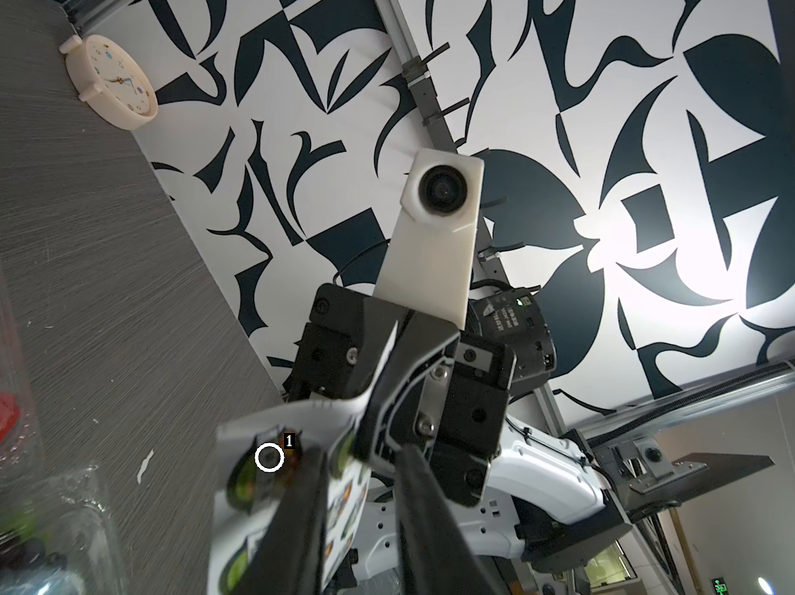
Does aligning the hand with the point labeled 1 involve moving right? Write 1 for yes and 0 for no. 0
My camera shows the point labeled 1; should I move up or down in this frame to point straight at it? up
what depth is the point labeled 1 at 8.3 cm
